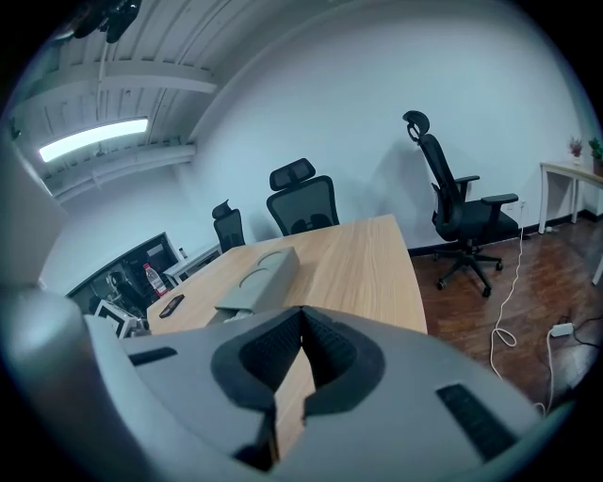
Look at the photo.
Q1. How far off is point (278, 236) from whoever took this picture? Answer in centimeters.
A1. 193.0 cm

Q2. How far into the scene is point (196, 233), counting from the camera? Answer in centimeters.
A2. 242.5 cm

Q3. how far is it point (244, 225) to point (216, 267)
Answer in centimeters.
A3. 141.3 cm

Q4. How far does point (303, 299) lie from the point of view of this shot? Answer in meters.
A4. 0.297 m

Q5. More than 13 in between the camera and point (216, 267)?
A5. Yep

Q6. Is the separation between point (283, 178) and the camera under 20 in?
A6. Nope

